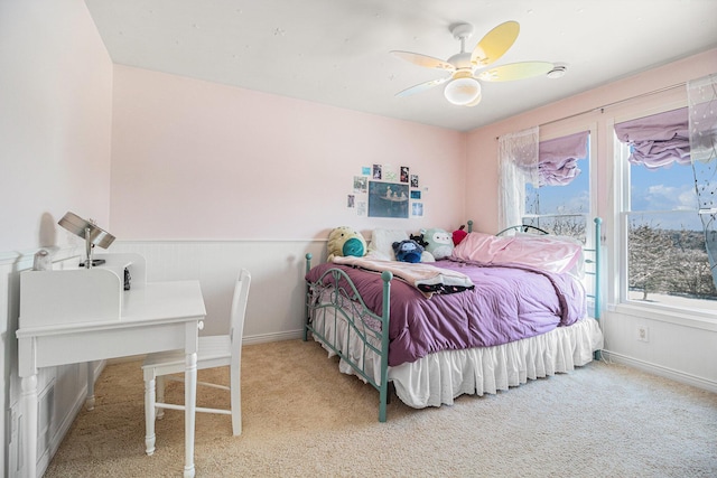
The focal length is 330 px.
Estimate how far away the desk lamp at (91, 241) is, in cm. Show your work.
Edge pixels: (65, 213), (108, 248)
Actual span ≈ 27.3 cm
Apparent span = √((108 − 65)² + (248 − 213)²) = 55 px
Depth = focal length × actual span / apparent span = 330 × 27.3 / 55 = 163.8 cm
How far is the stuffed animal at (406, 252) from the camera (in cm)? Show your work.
Edge pixels: (393, 249), (423, 249)
Actual span ≈ 32.0 cm
Apparent span = 423 − 393 = 30 px
Depth = focal length × actual span / apparent span = 330 × 32.0 / 30 = 352.0 cm
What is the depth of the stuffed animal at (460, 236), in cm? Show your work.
Edge pixels: (452, 242), (467, 231)
Actual span ≈ 22.3 cm
Apparent span = √((467 − 452)² + (242 − 231)²) = 19 px
Depth = focal length × actual span / apparent span = 330 × 22.3 / 19 = 387.3 cm
